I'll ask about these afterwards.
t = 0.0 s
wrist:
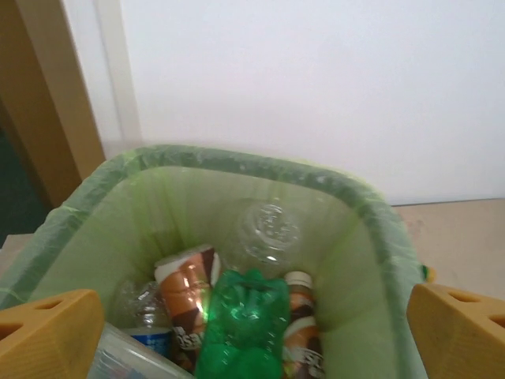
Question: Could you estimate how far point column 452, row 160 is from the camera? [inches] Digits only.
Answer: 25.5

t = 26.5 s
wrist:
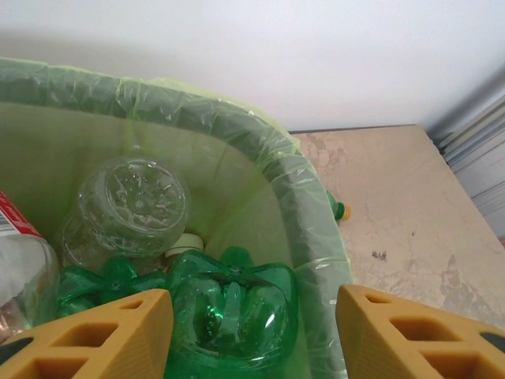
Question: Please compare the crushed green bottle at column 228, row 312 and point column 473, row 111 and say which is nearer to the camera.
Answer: crushed green bottle at column 228, row 312

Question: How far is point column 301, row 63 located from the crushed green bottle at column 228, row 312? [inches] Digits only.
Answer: 17.2

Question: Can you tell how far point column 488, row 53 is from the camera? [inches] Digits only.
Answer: 23.2

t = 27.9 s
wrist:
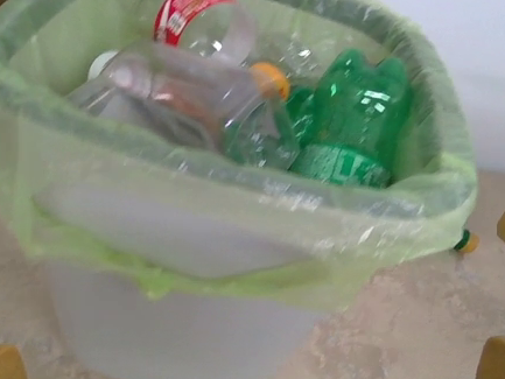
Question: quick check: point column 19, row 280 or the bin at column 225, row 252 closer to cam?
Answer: bin at column 225, row 252

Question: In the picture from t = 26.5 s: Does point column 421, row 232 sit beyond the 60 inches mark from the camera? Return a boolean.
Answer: False

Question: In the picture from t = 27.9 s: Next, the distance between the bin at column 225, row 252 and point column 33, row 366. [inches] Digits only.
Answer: 11.4

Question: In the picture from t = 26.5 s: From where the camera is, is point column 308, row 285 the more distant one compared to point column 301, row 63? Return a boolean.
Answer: False

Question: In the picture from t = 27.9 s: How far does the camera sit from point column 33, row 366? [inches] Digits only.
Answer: 15.5

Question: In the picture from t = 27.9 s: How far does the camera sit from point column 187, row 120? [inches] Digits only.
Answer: 9.6

